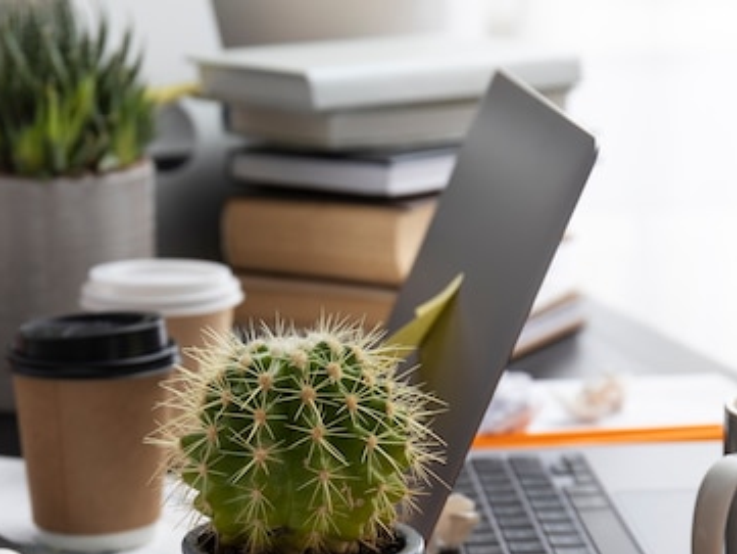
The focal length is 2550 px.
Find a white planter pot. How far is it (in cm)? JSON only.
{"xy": [29, 258], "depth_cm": 149.7}
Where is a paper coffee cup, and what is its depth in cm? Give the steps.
Pixel: (92, 426)
Edges: (90, 313), (94, 550)
Size in pixels = sqrt((94 - 90)^2 + (550 - 313)^2) = 237 px
Actual size ≈ 11.8 cm
Depth = focal length * actual size / size in pixels = 2550 * 11.8 / 237 = 127.0 cm
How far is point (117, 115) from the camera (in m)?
1.489
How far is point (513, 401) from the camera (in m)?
1.428
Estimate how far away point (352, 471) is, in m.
1.007
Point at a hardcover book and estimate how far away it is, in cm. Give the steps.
Pixel: (380, 70)
Edges: (201, 78), (576, 62)
Size in pixels = sqrt((576 - 201)^2 + (78 - 62)^2) = 375 px
Actual size ≈ 23.9 cm
Depth = focal length * actual size / size in pixels = 2550 * 23.9 / 375 = 162.5 cm
